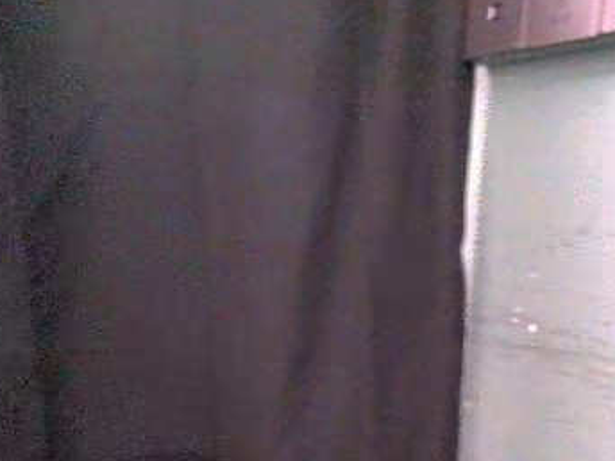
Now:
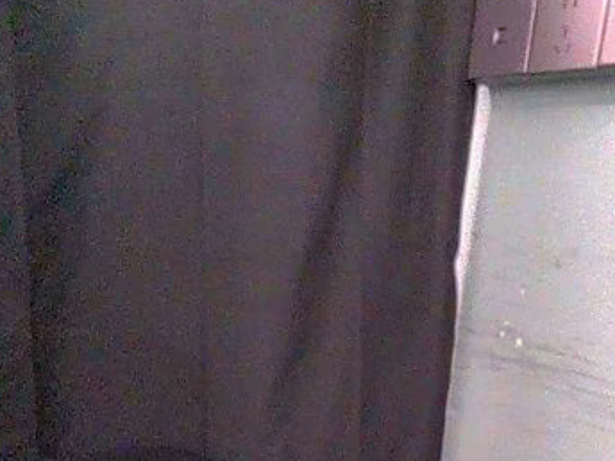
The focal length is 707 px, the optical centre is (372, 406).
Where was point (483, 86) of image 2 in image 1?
[481, 66]
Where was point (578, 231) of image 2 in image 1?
[587, 209]
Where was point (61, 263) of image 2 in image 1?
[61, 272]
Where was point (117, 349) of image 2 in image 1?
[122, 356]
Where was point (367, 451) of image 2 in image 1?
[382, 448]
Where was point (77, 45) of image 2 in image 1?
[64, 49]
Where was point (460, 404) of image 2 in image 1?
[475, 395]
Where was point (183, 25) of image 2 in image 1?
[170, 23]
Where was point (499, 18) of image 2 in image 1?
out of view
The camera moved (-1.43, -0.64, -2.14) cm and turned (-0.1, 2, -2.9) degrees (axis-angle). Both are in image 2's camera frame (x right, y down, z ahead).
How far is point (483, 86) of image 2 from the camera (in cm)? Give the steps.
In image 1: (481, 66)
Lens distortion: small
With the camera's turn undone = (481, 66) rotated by (0.1, -2, 2.9) degrees = (473, 72)
Disparity in y = 72 - 86 = -14 px
Pixels from centre = 72 - 406 = -334 px
Depth = (focal length * move down - pixels from centre * move ahead) / disparity = (707 * (-0.64) - (-334) * (-2.14)) / (-14) = (-452.48 - 714.76) / (-14) = -1167.24 / (-14) = 83.4 cm
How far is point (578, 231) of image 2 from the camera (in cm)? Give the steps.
In image 1: (587, 209)
Lens distortion: small
With the camera's turn undone = (587, 209) rotated by (0.1, -2, 2.9) degrees = (570, 220)
Disparity in y = 220 - 231 = -11 px
Pixels from centre = 220 - 406 = -186 px
Depth = (focal length * move down - pixels from centre * move ahead) / disparity = (707 * (-0.64) - (-186) * (-2.14)) / (-11) = (-452.48 - 398.04) / (-11) = -850.52 / (-11) = 77.3 cm
